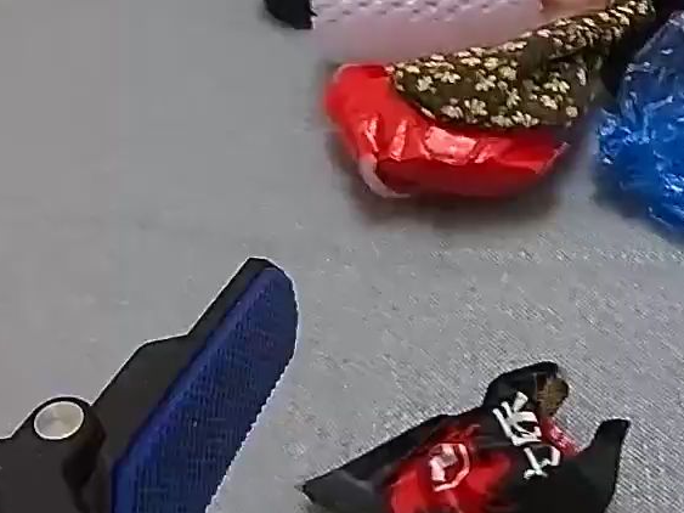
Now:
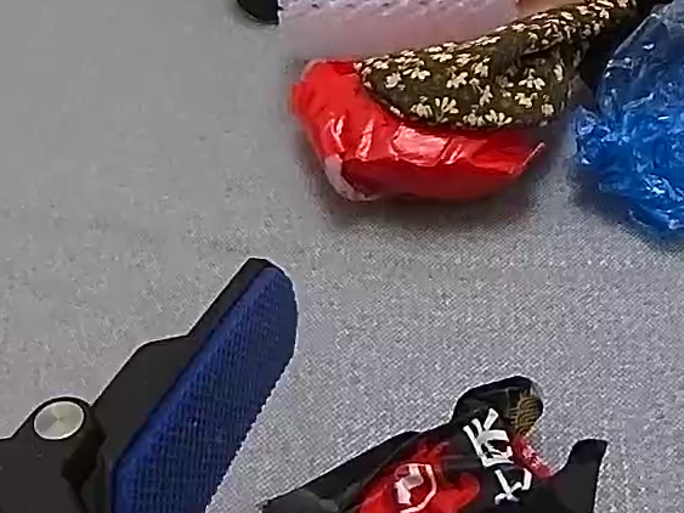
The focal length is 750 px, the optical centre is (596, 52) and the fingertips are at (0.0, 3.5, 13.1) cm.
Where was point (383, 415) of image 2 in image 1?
[414, 401]
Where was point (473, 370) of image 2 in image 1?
[500, 358]
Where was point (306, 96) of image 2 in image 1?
[339, 98]
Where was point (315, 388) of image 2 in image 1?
[348, 376]
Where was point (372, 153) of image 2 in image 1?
[405, 153]
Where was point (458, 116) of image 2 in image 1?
[487, 117]
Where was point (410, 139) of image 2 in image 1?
[441, 139]
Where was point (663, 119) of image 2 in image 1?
[682, 121]
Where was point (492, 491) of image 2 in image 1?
[522, 468]
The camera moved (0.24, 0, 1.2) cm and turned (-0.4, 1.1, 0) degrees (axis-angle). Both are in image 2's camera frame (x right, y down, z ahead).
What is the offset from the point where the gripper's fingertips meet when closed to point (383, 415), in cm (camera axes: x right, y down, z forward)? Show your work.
In image 1: (414, 401)
Lens distortion: too large to triangulate
Depth by eye ≈ 17.1 cm
Right of the camera ≈ -5.5 cm
Down from the camera ≈ 9.3 cm
From the fingertips = (right, down, depth) - fingertips = (-5.5, 9.3, 17.1) - (0.0, 3.5, 13.1) = (-5.5, 5.8, 4.0) cm
Between the fingers? no
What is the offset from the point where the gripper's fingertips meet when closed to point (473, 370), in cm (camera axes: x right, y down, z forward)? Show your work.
In image 1: (500, 358)
Lens distortion: too large to triangulate
Depth by eye ≈ 18.5 cm
Right of the camera ≈ -3.3 cm
Down from the camera ≈ 8.4 cm
From the fingertips = (right, down, depth) - fingertips = (-3.3, 8.4, 18.5) - (0.0, 3.5, 13.1) = (-3.3, 4.9, 5.4) cm
Between the fingers? no
